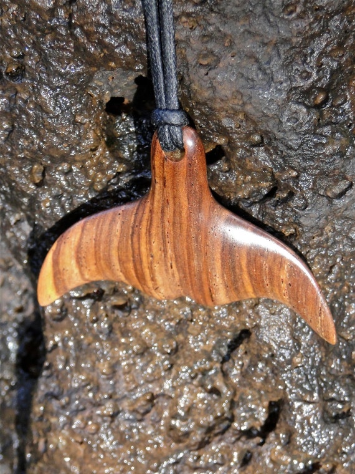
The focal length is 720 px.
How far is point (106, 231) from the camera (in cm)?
11.9
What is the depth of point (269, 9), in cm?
10.7
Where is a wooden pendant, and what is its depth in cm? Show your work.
Position in the image: (182, 249)
Endpoints: (63, 234), (309, 271)
Apparent size = sqrt((309 - 63)^2 + (271 - 234)^2) = 249 px
True size: about 4.0 cm
Distance from the camera = focal length * true size / apparent size = 720 * 4.0 / 249 = 11.6 cm
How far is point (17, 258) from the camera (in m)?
0.148
